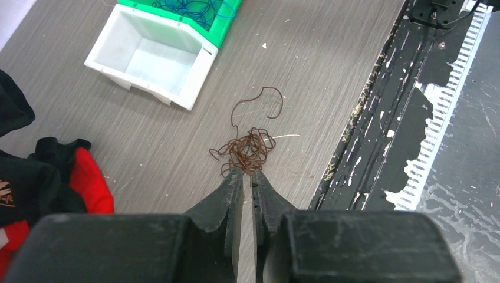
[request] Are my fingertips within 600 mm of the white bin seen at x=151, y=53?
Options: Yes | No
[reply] Yes
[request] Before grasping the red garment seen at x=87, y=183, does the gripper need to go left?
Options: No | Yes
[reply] Yes
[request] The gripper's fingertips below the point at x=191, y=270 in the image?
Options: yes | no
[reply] no
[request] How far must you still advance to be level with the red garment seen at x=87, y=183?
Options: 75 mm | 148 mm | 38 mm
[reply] 148 mm
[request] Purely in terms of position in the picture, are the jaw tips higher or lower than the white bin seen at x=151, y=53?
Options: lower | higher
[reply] lower
